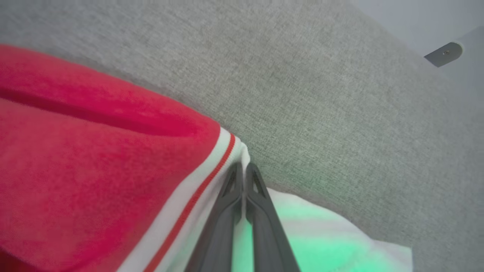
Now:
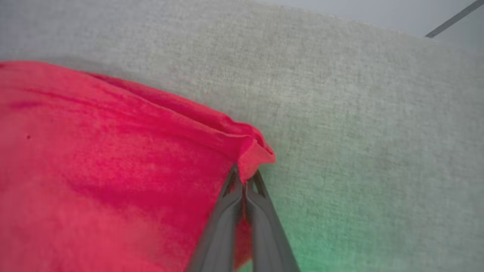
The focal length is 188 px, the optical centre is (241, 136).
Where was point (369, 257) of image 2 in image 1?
[321, 143]
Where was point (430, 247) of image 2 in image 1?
[373, 160]
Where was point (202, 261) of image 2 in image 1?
on the gripper
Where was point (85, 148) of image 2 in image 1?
out of view
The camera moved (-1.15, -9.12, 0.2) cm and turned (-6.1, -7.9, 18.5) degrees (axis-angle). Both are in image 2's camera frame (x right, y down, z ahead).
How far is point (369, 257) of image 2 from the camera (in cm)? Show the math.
Match in image 1: (321, 143)
Lens distortion: small
Corrected for the turn = (321, 143) rotated by (6.1, 7.9, -18.5) degrees = (349, 91)
Parallax in y = 91 − 257 = -166 px
Pixels from centre = 91 − 136 = -45 px
Depth = (focal length × move down − pixels from centre × move ahead) ÷ parallax = (188 × (-9.12) − (-45) × 0.2) ÷ (-166) = (-1714.56 − (-9)) ÷ (-166) = -1705.56 ÷ (-166) = 10.3 cm
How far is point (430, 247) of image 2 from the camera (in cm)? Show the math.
Match in image 1: (373, 160)
Lens distortion: too large to triangulate
Depth by eye ≈ 10.3 cm
